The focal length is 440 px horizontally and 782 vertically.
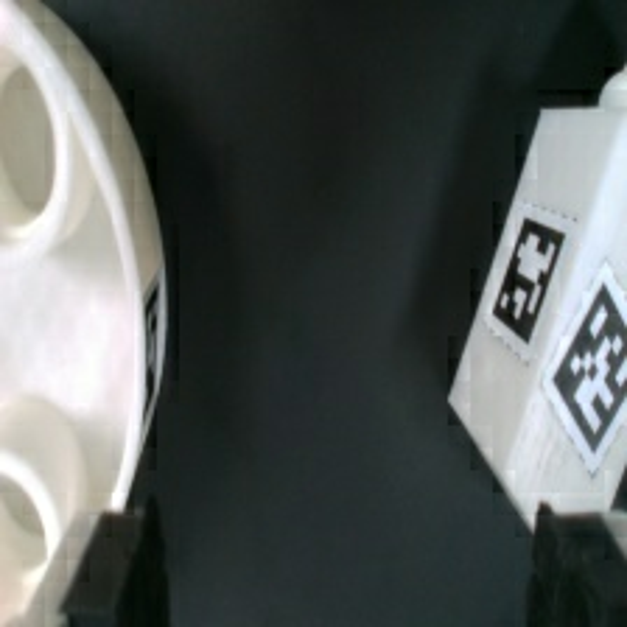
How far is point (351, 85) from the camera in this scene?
138 millimetres

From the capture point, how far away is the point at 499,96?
0.474ft

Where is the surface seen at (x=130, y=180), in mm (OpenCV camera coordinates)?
(-49, -19, 117)

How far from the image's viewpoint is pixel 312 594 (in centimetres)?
15.8

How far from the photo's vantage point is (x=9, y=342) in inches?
5.06

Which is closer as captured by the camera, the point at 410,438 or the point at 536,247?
the point at 536,247

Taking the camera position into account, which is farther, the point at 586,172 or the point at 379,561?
the point at 379,561

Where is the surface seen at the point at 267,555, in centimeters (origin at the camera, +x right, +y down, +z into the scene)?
(-1.8, 4.8, 15.4)

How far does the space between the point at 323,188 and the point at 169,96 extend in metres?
0.05

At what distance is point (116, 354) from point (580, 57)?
157 millimetres

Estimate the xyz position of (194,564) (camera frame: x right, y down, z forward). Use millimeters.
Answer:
(-42, 49, 150)

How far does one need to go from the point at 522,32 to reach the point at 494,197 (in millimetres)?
30

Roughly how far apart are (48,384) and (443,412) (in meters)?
0.13

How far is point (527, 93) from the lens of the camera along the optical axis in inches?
5.73

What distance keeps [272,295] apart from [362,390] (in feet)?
0.12

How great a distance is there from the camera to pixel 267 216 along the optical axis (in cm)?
13.9

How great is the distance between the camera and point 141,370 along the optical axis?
110mm

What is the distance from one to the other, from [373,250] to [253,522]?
0.07m

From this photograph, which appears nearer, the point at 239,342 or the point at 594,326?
the point at 594,326

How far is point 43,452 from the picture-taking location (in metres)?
0.12

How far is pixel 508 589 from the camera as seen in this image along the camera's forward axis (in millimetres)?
170

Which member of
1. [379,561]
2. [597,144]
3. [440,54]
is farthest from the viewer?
[379,561]

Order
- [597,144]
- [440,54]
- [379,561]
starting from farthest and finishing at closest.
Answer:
[379,561] > [440,54] > [597,144]
